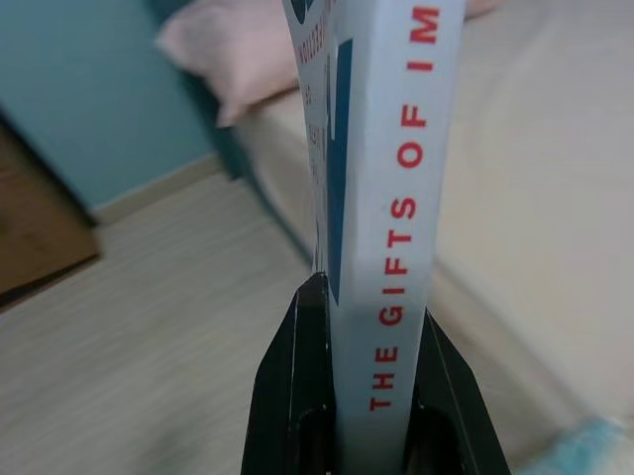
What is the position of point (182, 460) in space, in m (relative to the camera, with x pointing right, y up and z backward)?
(-0.250, -0.427, -0.756)

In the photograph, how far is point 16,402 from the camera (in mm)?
880

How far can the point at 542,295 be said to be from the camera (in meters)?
0.349

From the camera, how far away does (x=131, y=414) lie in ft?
2.708

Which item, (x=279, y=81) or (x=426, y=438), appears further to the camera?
(x=279, y=81)

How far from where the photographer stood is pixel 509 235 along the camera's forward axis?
401 mm

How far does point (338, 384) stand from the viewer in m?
0.063

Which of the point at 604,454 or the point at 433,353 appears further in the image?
the point at 604,454

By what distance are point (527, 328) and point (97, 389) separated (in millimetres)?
877

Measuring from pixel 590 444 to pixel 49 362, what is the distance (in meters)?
1.040

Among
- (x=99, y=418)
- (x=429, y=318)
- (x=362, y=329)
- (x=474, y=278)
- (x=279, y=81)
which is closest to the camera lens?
(x=362, y=329)

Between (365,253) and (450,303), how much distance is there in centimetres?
34.2

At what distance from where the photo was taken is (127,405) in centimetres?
83.6

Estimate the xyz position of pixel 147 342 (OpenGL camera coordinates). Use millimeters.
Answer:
(-383, -249, -914)

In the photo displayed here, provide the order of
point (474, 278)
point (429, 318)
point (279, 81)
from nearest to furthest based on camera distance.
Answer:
point (429, 318) < point (474, 278) < point (279, 81)

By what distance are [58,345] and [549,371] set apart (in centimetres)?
102.4

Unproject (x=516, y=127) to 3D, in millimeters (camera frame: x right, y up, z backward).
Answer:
(259, 137, -523)

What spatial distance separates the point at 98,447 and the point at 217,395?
0.829 ft

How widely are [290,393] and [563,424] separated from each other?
31.5cm

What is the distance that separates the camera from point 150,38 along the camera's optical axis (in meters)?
0.945

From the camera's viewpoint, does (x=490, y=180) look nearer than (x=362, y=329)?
No

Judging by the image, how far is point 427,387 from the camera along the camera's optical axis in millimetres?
66

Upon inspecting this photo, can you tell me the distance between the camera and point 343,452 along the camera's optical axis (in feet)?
0.214
